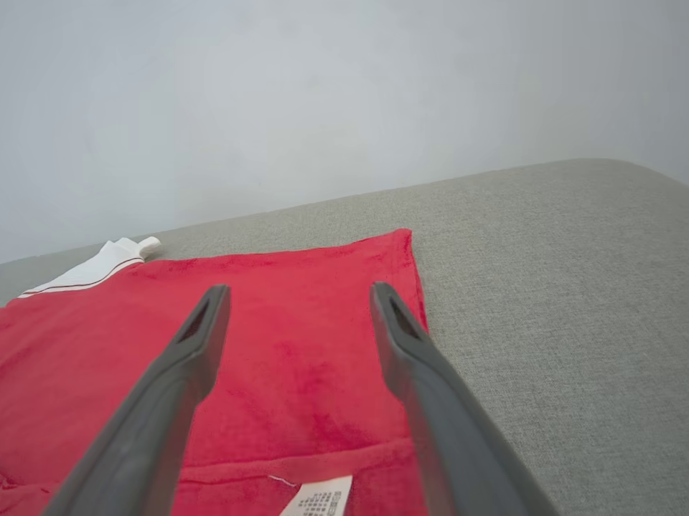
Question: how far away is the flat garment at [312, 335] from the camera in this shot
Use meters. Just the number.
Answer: 0.243

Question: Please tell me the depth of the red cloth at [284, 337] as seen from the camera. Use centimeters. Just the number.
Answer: 24.5

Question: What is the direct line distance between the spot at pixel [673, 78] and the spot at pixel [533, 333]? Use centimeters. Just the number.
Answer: 55.8

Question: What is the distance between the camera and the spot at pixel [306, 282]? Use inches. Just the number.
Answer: 11.6

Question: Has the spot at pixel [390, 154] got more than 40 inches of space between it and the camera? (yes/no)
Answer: no

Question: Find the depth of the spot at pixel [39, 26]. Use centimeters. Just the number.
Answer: 49.4

